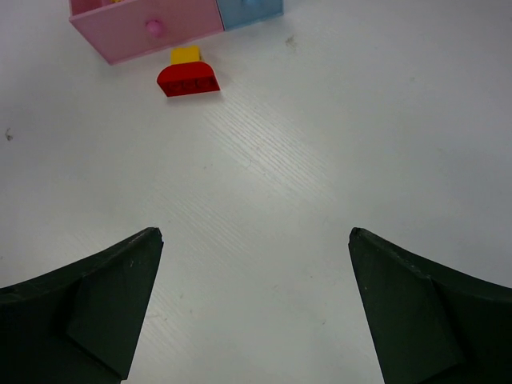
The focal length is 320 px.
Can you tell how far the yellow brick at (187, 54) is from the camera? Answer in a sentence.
The yellow brick at (187, 54) sits about 34.0 cm away.
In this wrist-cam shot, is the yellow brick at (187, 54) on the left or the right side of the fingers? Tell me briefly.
Left, judging by the image.
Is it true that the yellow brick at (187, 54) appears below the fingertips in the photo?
No.
